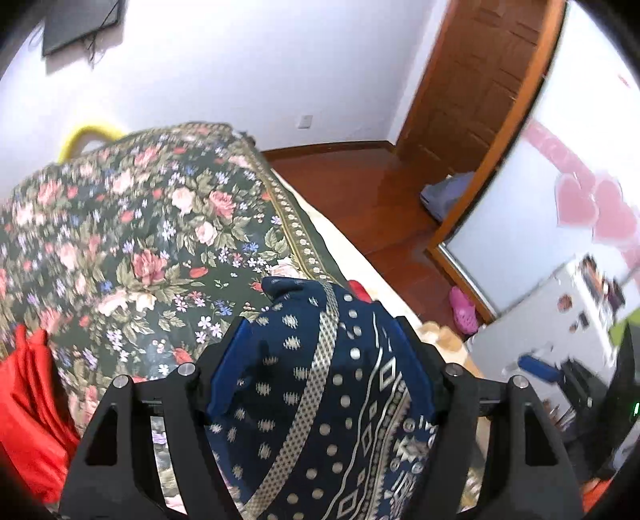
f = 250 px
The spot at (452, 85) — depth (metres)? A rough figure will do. 1.18 metres.
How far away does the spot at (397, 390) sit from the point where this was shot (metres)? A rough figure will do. 0.18 metres.
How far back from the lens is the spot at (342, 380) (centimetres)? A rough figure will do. 17 centimetres.
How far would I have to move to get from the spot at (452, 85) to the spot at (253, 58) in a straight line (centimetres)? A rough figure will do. 128 centimetres.
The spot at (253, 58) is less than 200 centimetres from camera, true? Yes.
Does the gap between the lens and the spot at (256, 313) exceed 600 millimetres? No.
